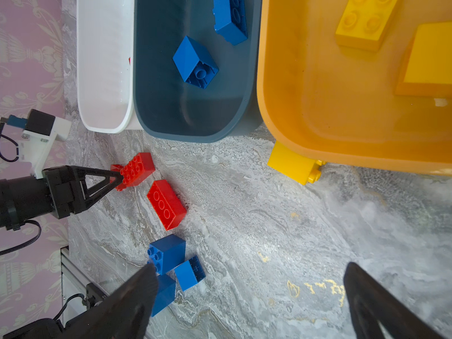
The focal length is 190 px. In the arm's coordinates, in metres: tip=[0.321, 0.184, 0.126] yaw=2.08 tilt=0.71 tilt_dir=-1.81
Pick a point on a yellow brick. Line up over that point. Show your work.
Yellow brick: at (366, 17)
Where the gripper would land: (306, 217)
Offset right in the image ≈ 0.050 m
Offset up in the image ≈ 0.151 m
Image right, in the arm's axes = (cos(yaw), sin(yaw)) = (cos(2.08), sin(2.08)) = (-0.487, 0.873)
Image up, in the arm's axes = (-sin(yaw), cos(yaw)) = (-0.873, -0.487)
Move = offset right × image right + offset up × image up = 0.050 × (-0.487, 0.873) + 0.151 × (-0.873, -0.487) = (-0.156, -0.030) m
Target = tip + move = (0.321, 0.184) + (-0.156, -0.030) = (0.165, 0.154) m
Length of the move = √((-0.156)² + (-0.030)²) = 0.159 m
Lined up before moving (within 0.02 m)? 0.159 ≥ 0.02, so no
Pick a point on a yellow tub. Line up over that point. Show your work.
Yellow tub: at (332, 111)
Where the gripper would land: (306, 217)
Offset right in the image ≈ 0.024 m
Offset up in the image ≈ 0.095 m
Image right, in the arm's axes = (cos(yaw), sin(yaw)) = (cos(2.08), sin(2.08)) = (-0.487, 0.873)
Image up, in the arm's axes = (-sin(yaw), cos(yaw)) = (-0.873, -0.487)
Move = offset right × image right + offset up × image up = 0.024 × (-0.487, 0.873) + 0.095 × (-0.873, -0.487) = (-0.095, -0.025) m
Target = tip + move = (0.321, 0.184) + (-0.095, -0.025) = (0.226, 0.159) m
Length of the move = √((-0.095)² + (-0.025)²) = 0.098 m
Lined up before moving (within 0.02 m)? 0.098 ≥ 0.02, so no
